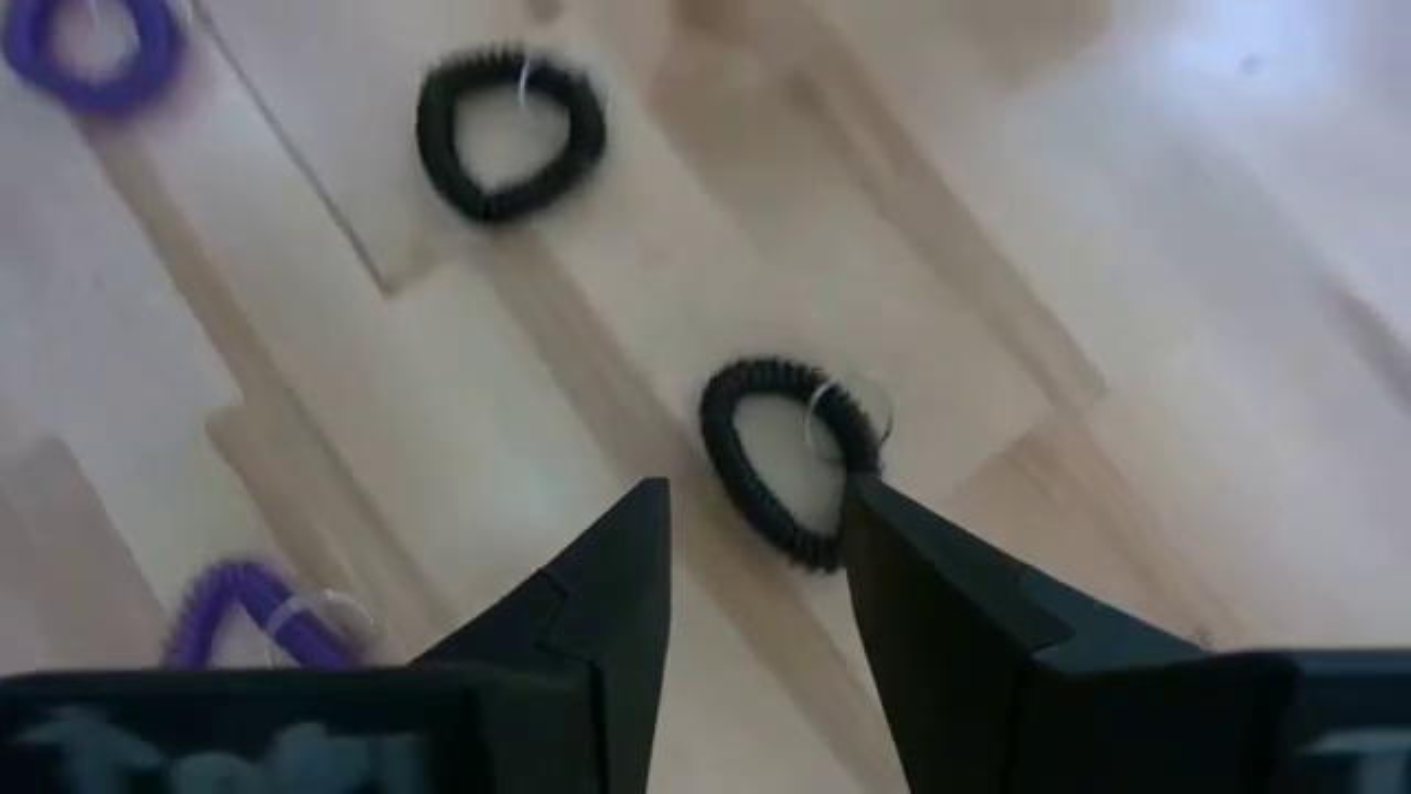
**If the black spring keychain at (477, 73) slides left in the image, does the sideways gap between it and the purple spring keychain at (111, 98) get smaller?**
yes

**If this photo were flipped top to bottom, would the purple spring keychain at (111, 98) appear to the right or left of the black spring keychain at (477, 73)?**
left

